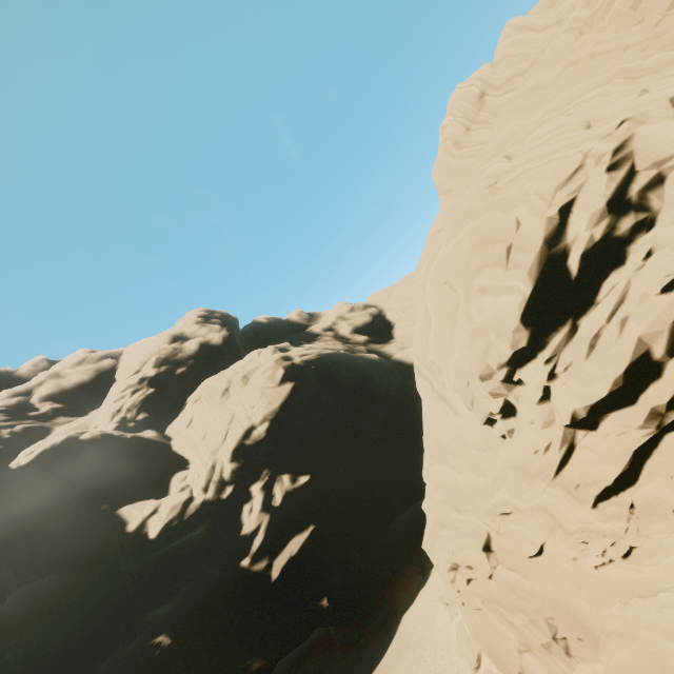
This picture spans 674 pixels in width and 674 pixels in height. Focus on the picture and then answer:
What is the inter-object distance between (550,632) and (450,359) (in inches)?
548

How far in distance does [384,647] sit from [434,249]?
41.1 meters

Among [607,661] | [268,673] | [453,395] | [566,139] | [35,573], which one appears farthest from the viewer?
[35,573]

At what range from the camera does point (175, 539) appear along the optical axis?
4291cm

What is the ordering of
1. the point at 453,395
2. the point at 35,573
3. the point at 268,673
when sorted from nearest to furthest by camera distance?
the point at 453,395
the point at 268,673
the point at 35,573

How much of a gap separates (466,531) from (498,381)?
1006cm

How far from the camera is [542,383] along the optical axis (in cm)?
1602

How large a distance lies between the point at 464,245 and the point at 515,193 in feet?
10.6

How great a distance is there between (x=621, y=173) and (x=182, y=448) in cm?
5842

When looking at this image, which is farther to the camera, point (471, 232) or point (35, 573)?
point (35, 573)

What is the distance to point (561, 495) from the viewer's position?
16281 mm

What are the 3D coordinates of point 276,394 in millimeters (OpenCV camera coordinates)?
(-9220, 8739, 51312)

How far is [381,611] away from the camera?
133 ft

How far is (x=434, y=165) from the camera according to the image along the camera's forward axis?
2917cm

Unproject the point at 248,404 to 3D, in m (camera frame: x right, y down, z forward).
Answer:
(-13.59, 10.37, 51.47)

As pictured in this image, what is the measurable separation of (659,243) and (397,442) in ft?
157

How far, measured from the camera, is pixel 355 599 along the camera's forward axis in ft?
133

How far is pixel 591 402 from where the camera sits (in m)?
14.7

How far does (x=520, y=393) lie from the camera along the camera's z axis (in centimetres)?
1736

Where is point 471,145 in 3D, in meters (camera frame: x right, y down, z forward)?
(10.73, -15.27, 26.92)

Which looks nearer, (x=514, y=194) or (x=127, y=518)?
(x=514, y=194)

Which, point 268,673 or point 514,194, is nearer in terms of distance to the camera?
point 514,194

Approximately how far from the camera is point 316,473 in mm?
46844
